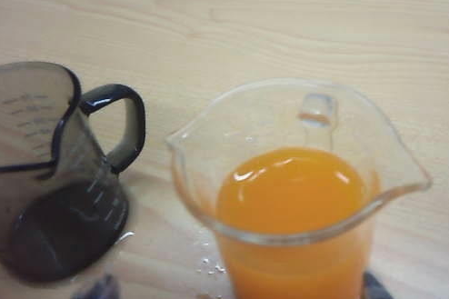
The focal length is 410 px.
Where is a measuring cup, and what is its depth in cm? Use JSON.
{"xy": [56, 203], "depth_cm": 13.4}
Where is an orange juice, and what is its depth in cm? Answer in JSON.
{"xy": [288, 191], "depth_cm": 13.5}
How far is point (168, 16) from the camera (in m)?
0.30
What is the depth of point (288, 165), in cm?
14.3
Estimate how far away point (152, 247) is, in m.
0.16
